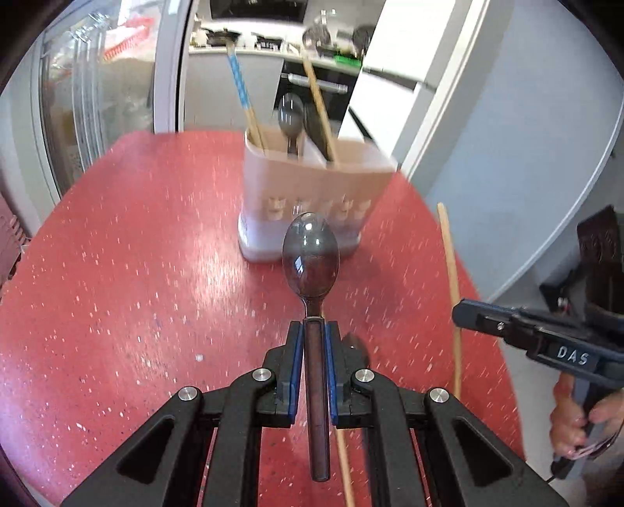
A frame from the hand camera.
- Is the red table located at (117, 273) nearer the camera than the wooden chopstick located at (345, 460), or is it the reverse? Tell me briefly.
- Going with the wooden chopstick.
- Is the spot at (224, 148) nearer the camera than the dark spoon located at (311, 254), or is it the reverse? Tell me briefly.
- Going with the dark spoon located at (311, 254).
- Is the spot at (236, 408) nearer the camera than the spot at (435, 256), or is it the reverse? Tell me briefly.
- Going with the spot at (236, 408).
- Is the spot at (338, 446) nearer the camera than the spot at (295, 273), or is it the reverse? Tell me briefly.
- Going with the spot at (295, 273).
- Is the spot at (213, 70) nearer the camera than the spot at (497, 220), or is it the reverse? Tell me briefly.
- Going with the spot at (497, 220).
